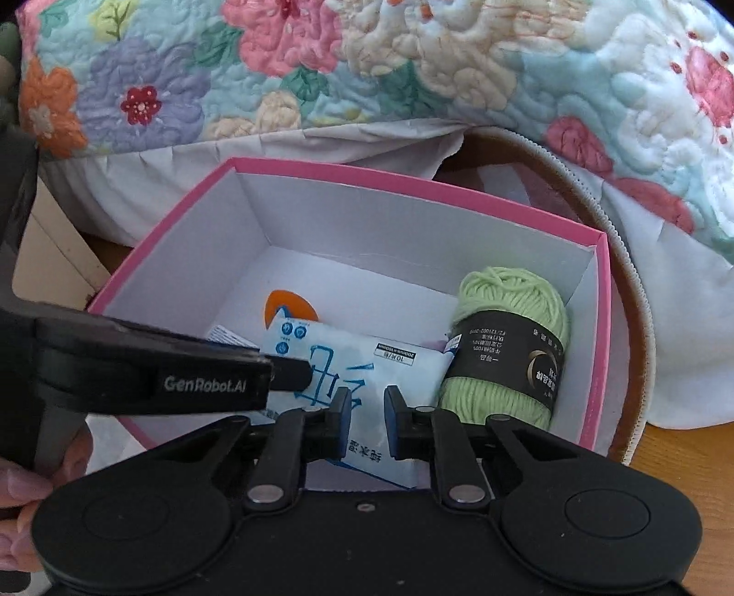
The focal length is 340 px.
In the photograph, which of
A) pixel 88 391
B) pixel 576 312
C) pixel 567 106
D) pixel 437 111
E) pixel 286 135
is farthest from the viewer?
pixel 286 135

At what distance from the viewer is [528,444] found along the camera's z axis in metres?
0.077

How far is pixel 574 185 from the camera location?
16.4 cm

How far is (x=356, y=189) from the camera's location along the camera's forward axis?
0.718 ft

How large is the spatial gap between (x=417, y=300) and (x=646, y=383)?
192 millimetres

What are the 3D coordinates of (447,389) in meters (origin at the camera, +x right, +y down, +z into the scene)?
(0.042, 0.037, 0.171)

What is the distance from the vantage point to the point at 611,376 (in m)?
0.199

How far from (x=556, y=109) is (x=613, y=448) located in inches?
9.00

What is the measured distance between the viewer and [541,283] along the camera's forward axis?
182 millimetres

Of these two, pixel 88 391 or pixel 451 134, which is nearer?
pixel 88 391

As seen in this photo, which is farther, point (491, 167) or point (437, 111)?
point (491, 167)

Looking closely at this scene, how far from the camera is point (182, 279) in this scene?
24.4cm

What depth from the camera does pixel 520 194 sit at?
9.19 inches

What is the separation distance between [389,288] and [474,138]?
0.464 ft

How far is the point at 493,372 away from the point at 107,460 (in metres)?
0.319

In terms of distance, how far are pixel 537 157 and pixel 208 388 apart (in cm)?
21.3

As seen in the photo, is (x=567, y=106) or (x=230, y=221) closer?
(x=567, y=106)

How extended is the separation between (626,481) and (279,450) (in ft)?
0.256

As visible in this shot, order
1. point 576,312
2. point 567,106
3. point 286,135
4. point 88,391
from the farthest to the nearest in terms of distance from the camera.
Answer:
point 286,135, point 576,312, point 567,106, point 88,391

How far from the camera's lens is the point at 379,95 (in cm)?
20.9

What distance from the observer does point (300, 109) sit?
25.3cm

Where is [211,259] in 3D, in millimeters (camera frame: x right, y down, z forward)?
(-132, -50, 267)

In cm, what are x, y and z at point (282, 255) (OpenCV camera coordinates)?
(-8.2, -6.1, 32.3)
